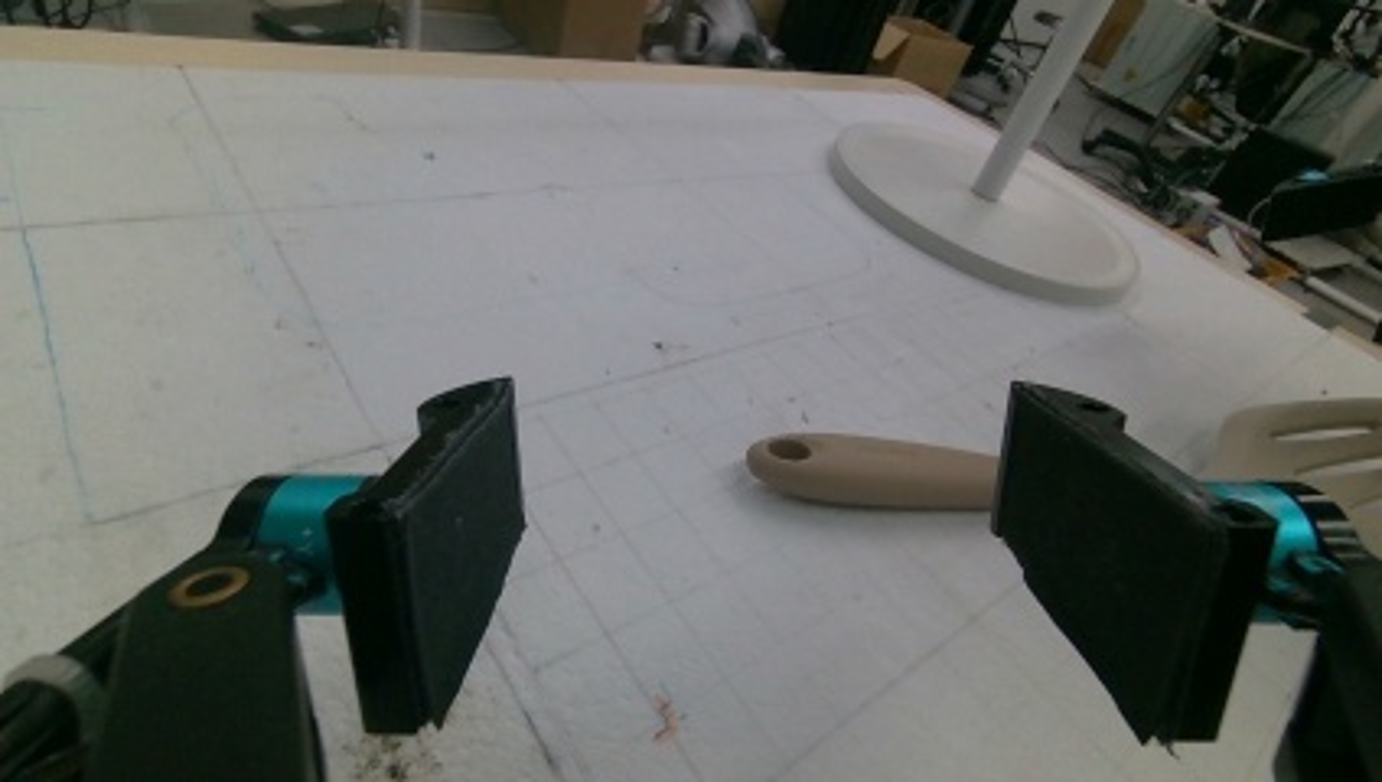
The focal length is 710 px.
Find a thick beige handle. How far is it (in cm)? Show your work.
Pixel: (826, 467)
Edge pixels: (867, 506), (874, 438)
Size in the image = √((874 - 867)² + (506 - 438)²) = 68 px
Actual size ≈ 2.2 cm
Distance from the camera = focal length · actual size / size in the image = 710 · 2.2 / 68 = 23.0 cm
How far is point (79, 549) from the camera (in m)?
0.154
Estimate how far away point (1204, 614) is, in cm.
6.5
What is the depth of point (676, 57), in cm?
249.7
